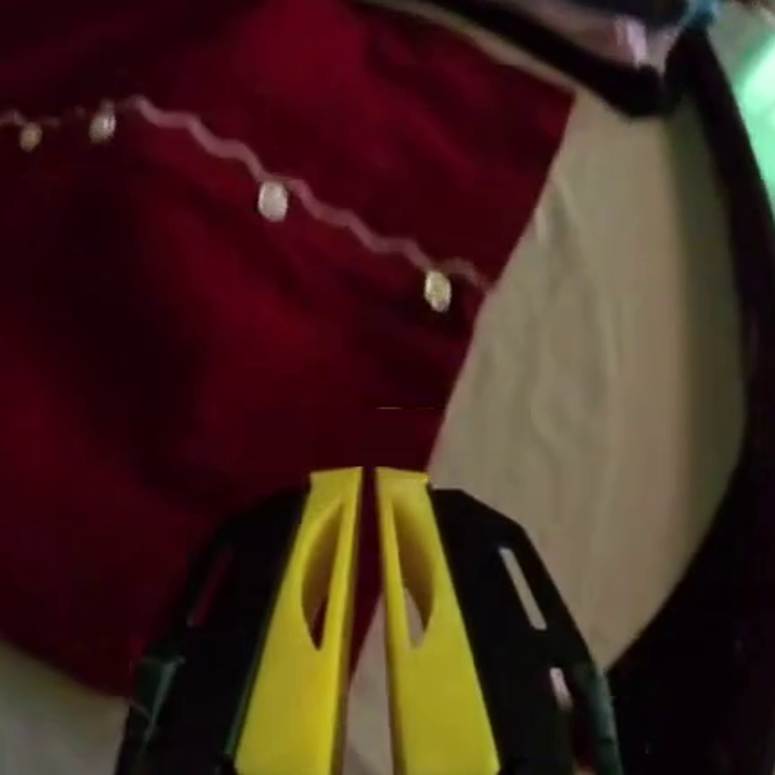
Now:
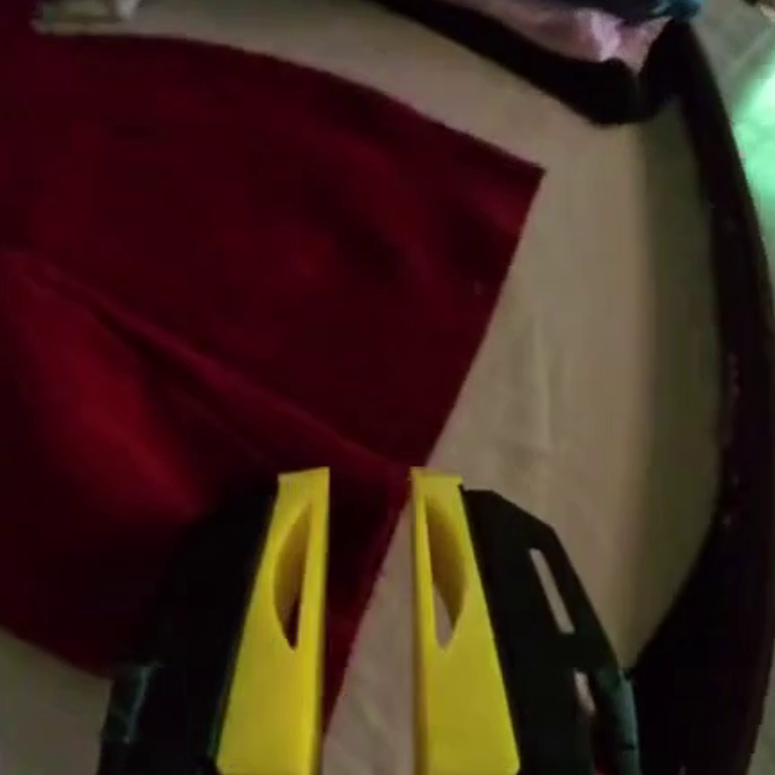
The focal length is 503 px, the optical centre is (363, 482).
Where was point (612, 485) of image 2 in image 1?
[664, 418]
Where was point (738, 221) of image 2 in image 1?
[751, 202]
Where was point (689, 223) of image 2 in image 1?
[708, 206]
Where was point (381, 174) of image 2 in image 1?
[461, 154]
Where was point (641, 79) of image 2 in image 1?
[665, 79]
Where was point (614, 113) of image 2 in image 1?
[643, 108]
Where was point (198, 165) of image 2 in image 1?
[297, 135]
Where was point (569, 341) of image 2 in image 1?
[622, 300]
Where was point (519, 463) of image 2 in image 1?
[592, 397]
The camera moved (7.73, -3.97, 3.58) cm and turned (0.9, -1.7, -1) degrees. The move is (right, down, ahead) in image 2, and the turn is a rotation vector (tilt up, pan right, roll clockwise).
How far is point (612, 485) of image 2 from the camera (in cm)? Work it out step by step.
Same point in image 1: (664, 418)
Lens distortion: too large to triangulate
Depth by eye ≈ 28.6 cm
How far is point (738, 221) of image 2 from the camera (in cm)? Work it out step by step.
Same point in image 1: (751, 202)
Lens distortion: too large to triangulate
Depth by eye ≈ 28.8 cm
